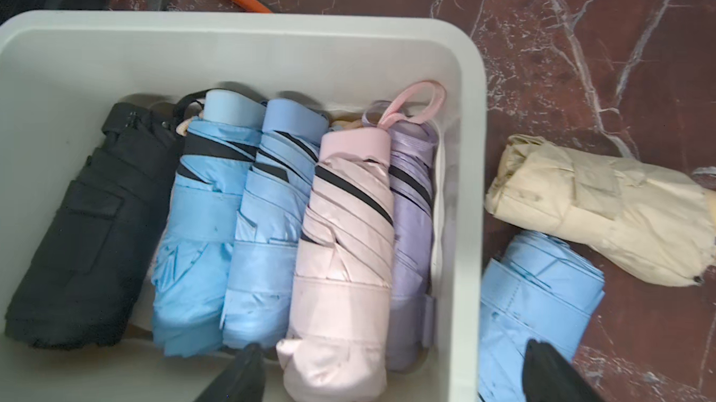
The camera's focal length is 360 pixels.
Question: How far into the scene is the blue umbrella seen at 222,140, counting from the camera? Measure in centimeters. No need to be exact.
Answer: 24

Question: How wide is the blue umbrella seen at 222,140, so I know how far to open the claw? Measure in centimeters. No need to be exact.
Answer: 4

